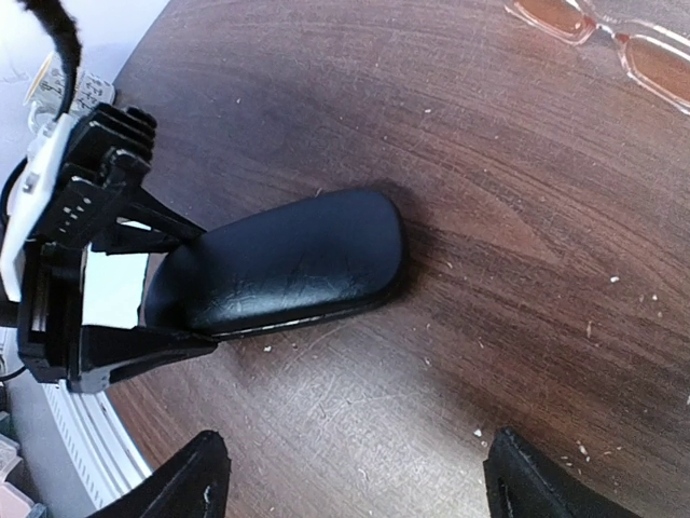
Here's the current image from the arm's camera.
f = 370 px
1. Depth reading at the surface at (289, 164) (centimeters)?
22.6 cm
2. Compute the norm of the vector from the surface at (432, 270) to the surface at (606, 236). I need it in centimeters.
8.5 cm
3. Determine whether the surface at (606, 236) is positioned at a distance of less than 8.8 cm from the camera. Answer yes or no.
no
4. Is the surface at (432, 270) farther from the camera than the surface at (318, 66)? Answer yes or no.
no
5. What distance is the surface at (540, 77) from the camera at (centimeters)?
16.5 cm
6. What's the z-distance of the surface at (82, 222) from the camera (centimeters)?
10.0 cm
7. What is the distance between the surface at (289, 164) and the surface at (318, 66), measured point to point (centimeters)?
8.0 cm
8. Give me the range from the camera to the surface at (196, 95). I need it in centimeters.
30.3 cm
